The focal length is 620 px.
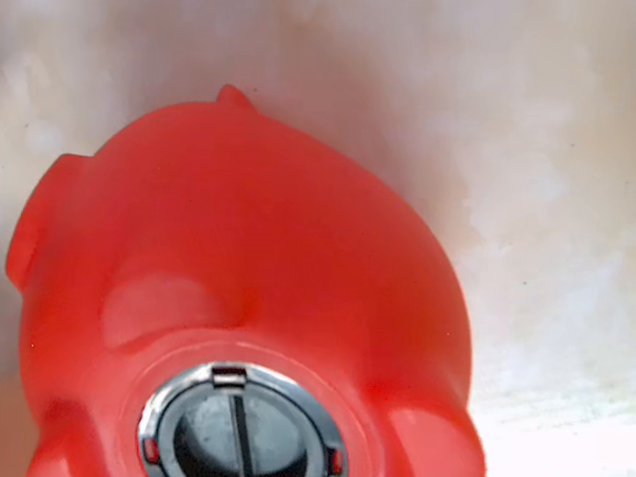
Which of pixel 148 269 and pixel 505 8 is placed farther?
pixel 505 8

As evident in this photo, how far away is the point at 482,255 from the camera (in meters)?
0.204

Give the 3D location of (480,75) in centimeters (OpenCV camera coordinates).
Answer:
(4.4, -4.4, 18.9)

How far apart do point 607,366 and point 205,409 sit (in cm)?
13.1

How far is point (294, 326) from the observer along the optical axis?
0.387 feet

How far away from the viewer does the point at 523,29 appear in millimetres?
183

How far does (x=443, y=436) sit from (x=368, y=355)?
0.70 inches

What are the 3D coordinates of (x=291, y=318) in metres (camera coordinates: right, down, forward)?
(-0.006, 0.014, 0.118)

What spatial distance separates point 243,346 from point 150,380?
22 millimetres

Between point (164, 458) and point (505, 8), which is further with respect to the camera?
point (505, 8)

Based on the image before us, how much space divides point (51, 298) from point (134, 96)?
0.352ft

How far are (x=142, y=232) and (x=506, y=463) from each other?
15.4cm

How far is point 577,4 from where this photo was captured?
7.04 inches

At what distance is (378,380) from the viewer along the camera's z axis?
12.1 centimetres

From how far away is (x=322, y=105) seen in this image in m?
0.202

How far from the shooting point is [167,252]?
0.116 m

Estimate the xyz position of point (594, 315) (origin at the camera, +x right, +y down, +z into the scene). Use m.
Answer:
(0.076, 0.020, 0.201)

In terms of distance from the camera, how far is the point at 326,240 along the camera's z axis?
0.127 m

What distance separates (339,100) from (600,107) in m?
0.071

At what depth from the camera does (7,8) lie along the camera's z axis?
0.218 meters
